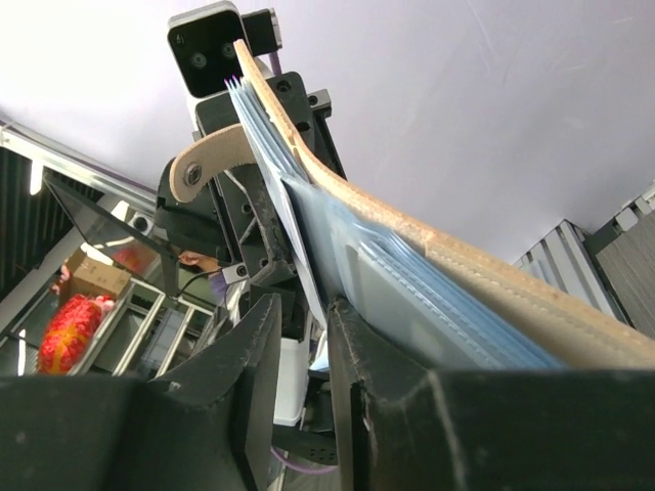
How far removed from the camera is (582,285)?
581 mm

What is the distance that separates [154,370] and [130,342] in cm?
39.1

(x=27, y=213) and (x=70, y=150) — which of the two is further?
(x=27, y=213)

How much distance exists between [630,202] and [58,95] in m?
0.837

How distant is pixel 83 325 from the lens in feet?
11.828

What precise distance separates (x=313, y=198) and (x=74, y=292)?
4499mm

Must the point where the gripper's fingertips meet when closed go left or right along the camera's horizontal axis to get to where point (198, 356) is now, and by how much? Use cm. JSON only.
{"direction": "left", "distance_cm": 1.8}

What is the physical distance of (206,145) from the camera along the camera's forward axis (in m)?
0.167

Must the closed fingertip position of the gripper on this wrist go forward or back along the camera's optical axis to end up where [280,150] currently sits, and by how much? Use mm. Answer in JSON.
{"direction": "back", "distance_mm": 26}

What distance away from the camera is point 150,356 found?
388.2 centimetres

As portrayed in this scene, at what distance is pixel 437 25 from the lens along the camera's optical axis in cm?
52.7

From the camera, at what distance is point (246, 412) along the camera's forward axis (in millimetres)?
72

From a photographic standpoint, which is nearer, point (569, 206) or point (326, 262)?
point (326, 262)

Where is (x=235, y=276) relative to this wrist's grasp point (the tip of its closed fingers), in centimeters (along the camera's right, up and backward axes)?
(-3.9, 0.4, -8.0)

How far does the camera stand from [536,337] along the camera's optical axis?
0.079m

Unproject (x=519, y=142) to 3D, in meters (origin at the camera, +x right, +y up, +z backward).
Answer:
(0.260, 0.139, -0.609)

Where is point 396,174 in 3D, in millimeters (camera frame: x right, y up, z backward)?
(101, 105, -659)

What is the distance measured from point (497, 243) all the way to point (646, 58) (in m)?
0.305

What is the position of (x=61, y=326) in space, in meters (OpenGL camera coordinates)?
(-2.177, -0.667, -3.517)

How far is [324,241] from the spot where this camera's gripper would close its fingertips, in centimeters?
3.4

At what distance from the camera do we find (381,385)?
7.5 cm

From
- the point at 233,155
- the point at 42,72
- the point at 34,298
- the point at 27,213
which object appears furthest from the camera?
the point at 34,298

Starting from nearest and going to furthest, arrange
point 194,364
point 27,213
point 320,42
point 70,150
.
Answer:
point 194,364 < point 320,42 < point 70,150 < point 27,213

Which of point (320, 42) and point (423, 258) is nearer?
point (423, 258)

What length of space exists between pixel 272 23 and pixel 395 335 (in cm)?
20.8

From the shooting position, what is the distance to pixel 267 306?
0.128m

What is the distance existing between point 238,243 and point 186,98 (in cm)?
47.4
